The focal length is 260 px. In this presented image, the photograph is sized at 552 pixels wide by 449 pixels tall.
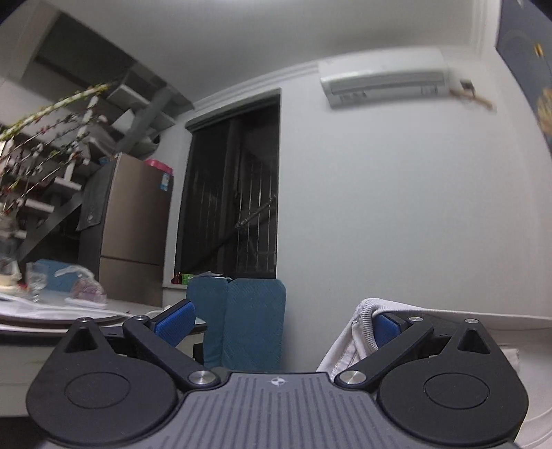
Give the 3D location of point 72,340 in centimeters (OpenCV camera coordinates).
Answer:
(-7.5, 3.7, 6.6)

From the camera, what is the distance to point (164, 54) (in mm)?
1399

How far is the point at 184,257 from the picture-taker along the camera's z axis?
73.42 inches

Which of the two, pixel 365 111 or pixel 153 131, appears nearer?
pixel 365 111

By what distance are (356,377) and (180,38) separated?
78.54 inches

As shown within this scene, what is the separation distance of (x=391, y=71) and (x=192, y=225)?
173.9 centimetres

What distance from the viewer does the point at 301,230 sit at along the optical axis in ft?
4.619

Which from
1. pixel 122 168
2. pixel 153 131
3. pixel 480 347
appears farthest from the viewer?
pixel 153 131

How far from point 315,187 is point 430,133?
2.463ft

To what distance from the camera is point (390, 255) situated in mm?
1174

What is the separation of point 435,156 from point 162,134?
2352 mm

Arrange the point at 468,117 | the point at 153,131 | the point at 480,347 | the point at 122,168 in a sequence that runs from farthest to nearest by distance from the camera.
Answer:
the point at 153,131 → the point at 122,168 → the point at 468,117 → the point at 480,347

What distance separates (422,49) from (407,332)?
170.7 centimetres

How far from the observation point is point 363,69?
1200mm

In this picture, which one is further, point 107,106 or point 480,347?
point 107,106

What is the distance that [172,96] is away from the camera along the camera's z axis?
1.881 m

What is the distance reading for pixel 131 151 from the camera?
2.017 m

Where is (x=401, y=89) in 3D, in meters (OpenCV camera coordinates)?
(0.728, -0.892, 1.209)

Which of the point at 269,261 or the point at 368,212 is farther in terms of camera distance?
the point at 269,261

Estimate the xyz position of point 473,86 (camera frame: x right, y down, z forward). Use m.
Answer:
(1.221, -0.963, 1.045)

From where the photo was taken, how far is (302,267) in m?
1.365

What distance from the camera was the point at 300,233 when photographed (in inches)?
55.40

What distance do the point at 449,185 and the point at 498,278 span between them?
53.7 centimetres
